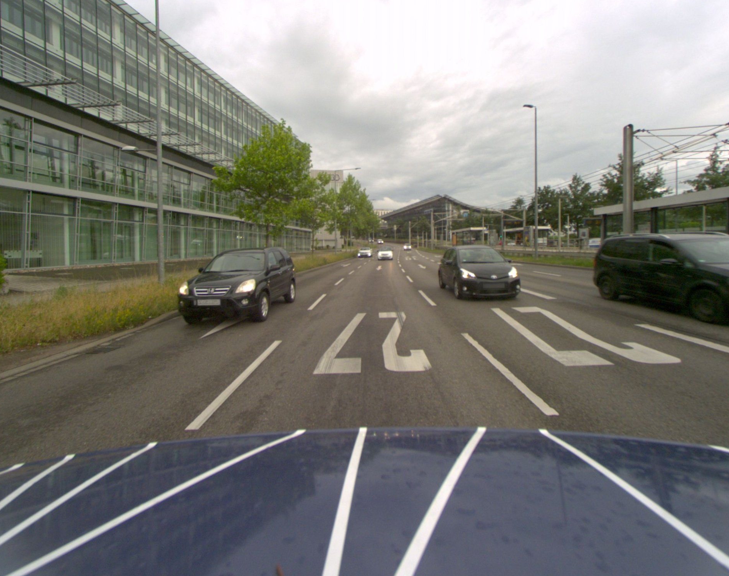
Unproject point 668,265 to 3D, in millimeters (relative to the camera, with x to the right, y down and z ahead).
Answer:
(7088, -551, 8205)

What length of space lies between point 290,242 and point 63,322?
49.8 meters

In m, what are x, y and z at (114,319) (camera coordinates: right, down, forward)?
(-5.12, 0.63, 7.25)

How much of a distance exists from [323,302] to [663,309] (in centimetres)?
831

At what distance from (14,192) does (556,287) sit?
84.0 feet

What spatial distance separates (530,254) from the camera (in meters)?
29.7

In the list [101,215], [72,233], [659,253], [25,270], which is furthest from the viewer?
[101,215]

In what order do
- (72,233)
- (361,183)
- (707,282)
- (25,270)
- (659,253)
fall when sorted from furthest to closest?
(361,183)
(72,233)
(25,270)
(659,253)
(707,282)

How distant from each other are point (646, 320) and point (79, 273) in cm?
2314

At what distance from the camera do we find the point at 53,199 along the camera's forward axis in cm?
1962

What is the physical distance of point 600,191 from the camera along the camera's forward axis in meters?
57.4

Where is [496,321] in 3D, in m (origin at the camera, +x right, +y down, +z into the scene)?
(2.82, 0.69, 7.66)

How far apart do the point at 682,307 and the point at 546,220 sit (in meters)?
73.2

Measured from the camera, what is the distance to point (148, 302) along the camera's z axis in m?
8.93

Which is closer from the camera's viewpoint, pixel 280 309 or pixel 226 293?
pixel 226 293

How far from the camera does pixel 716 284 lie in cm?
637

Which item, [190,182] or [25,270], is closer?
[25,270]

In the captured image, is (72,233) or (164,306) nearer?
(164,306)

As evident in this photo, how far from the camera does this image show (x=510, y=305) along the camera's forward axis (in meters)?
9.32

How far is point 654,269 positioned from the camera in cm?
745

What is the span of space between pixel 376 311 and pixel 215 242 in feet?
100

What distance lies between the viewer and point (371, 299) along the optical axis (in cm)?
1134

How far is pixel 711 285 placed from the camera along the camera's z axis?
253 inches
